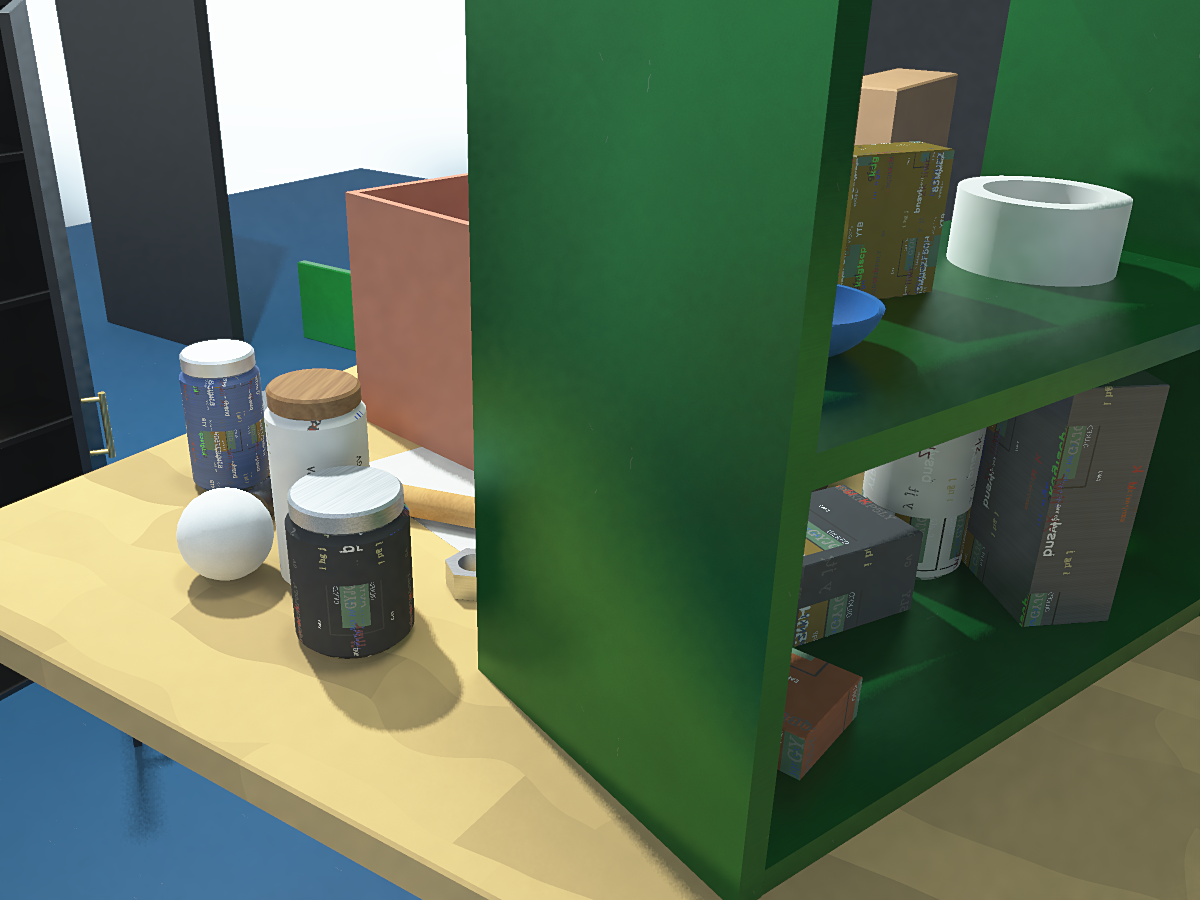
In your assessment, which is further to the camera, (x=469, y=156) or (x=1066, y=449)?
(x=1066, y=449)

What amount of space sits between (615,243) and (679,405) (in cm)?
7.9

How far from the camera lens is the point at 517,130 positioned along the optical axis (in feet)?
1.740

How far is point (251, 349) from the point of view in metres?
0.899

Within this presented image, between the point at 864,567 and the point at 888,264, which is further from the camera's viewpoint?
the point at 864,567

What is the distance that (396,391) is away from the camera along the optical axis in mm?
1019

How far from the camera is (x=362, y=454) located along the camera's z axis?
759 millimetres

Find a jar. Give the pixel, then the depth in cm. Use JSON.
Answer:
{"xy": [224, 415], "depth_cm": 88.6}

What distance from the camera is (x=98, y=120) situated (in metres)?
3.696

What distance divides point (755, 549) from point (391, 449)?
60.8 cm

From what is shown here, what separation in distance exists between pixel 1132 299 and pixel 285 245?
4.923 m

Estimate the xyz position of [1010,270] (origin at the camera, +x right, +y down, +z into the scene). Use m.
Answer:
(0.258, -0.113, 0.688)

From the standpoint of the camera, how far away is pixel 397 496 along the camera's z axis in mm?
694

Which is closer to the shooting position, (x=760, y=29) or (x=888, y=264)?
(x=760, y=29)

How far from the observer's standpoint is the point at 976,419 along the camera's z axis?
0.510 meters

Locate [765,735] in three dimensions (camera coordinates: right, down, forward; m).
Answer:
(0.075, 0.129, 0.494)

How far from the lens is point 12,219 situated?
197.9 cm

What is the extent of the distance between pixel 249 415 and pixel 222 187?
2.904 metres
